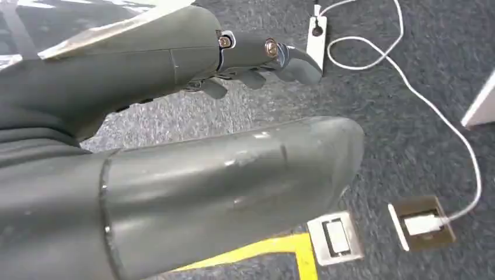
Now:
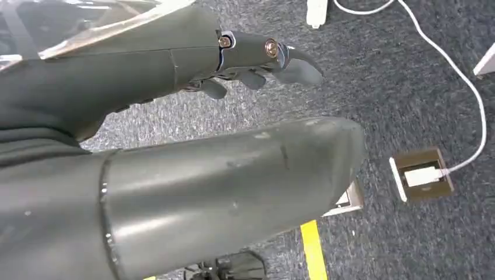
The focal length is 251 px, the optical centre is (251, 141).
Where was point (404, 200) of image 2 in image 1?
[406, 249]
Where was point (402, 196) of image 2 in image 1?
[404, 245]
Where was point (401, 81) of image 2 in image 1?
[394, 130]
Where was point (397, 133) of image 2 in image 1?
[394, 180]
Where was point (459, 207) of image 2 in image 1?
[463, 259]
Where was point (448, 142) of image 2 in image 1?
[444, 190]
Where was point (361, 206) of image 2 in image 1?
[362, 255]
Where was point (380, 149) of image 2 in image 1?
[379, 196]
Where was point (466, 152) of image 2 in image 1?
[464, 200]
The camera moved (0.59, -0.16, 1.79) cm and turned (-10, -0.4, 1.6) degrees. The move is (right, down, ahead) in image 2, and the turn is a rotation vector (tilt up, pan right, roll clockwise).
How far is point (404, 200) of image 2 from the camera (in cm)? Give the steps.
In image 1: (406, 249)
Lens distortion: small
With the camera's turn undone = (406, 249) rotated by (10, 0.4, -1.6) degrees = (402, 197)
Parallax in y = 197 - 200 = -3 px, too small to triangulate
Depth ≈ 62.9 cm
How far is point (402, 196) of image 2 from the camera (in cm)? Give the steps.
In image 1: (404, 245)
Lens distortion: small
With the camera's turn undone = (404, 245) rotated by (10, 0.4, -1.6) degrees = (400, 193)
Parallax in y = 193 - 196 = -3 px, too small to triangulate
Depth ≈ 63.0 cm
